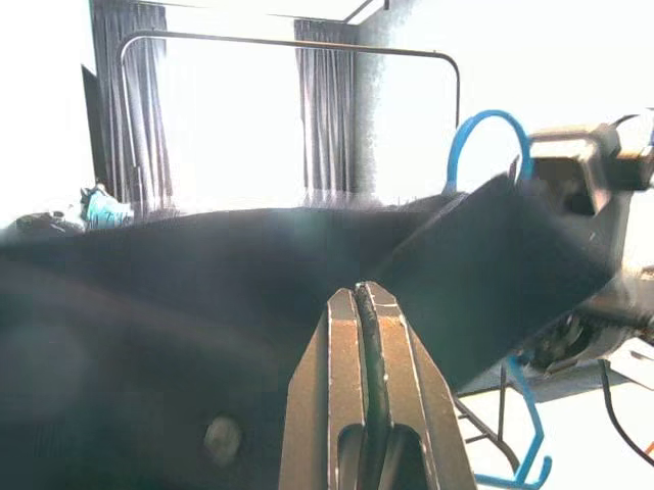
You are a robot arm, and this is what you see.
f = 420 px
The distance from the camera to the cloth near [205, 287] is 114 millimeters.
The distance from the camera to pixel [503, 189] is 114 millimeters.
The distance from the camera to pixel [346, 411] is 62 millimeters.
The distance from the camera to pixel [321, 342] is 78 millimeters.
